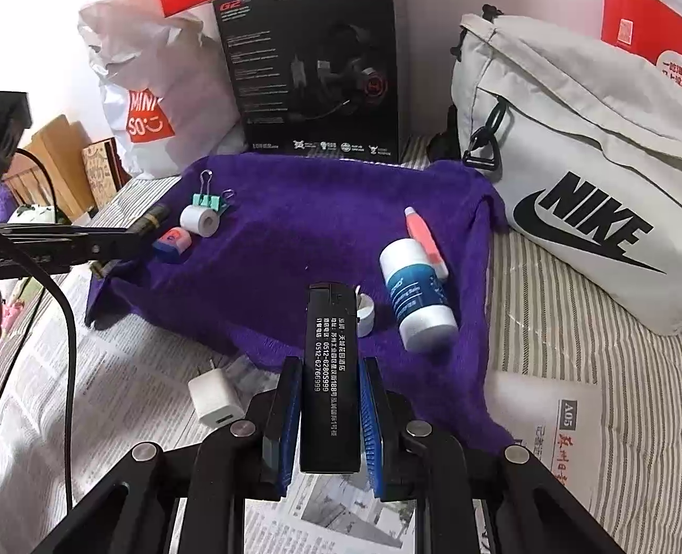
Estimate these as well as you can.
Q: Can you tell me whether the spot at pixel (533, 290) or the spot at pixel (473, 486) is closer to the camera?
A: the spot at pixel (473, 486)
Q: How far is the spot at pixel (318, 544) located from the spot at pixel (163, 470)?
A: 12.9 centimetres
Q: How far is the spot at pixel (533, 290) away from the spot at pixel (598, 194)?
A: 9.6 centimetres
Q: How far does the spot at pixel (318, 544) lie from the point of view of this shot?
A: 13.5 centimetres
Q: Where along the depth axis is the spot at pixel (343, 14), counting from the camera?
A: 24.5 centimetres
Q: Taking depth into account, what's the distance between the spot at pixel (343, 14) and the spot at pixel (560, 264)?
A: 31.7 centimetres
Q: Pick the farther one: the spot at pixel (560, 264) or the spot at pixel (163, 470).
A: the spot at pixel (560, 264)
